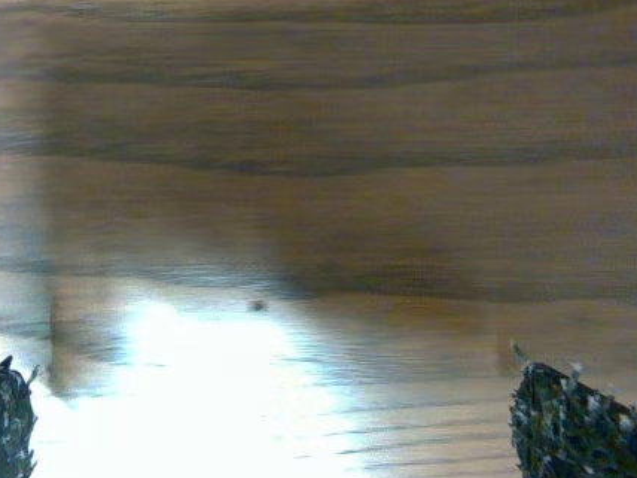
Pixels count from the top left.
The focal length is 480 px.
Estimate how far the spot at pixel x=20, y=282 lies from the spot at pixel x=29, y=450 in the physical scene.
3.4 centimetres.
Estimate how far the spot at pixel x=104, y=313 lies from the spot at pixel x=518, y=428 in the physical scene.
8.8 centimetres.
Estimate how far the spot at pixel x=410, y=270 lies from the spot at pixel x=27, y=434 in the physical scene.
8.4 centimetres.
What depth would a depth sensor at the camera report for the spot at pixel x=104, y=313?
10.2 centimetres.
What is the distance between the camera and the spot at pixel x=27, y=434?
8.6 centimetres.
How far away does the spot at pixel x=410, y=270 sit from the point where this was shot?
10.7 centimetres.
